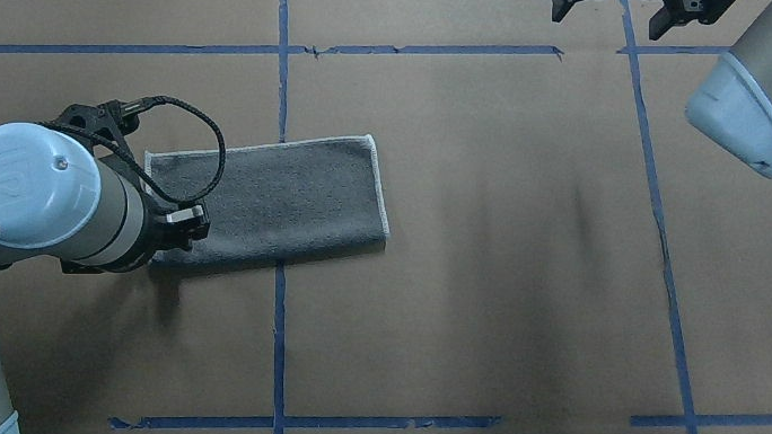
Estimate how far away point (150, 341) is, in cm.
78.4
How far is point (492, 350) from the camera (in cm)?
78.5
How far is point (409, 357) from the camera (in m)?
0.781
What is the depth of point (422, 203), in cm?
83.4
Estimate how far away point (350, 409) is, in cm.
76.2
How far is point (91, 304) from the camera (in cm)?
79.3
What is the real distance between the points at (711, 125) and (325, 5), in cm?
50.5
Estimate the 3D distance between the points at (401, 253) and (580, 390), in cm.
21.6
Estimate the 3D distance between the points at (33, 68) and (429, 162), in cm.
45.3
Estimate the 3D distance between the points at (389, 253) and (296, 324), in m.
0.121
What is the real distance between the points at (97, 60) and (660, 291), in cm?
64.9
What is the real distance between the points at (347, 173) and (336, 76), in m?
0.118
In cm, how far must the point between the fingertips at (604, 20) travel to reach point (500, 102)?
17.2
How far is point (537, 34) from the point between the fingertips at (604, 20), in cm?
17.3
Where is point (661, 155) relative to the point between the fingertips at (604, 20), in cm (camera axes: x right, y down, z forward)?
10.9, 12.6, 12.1
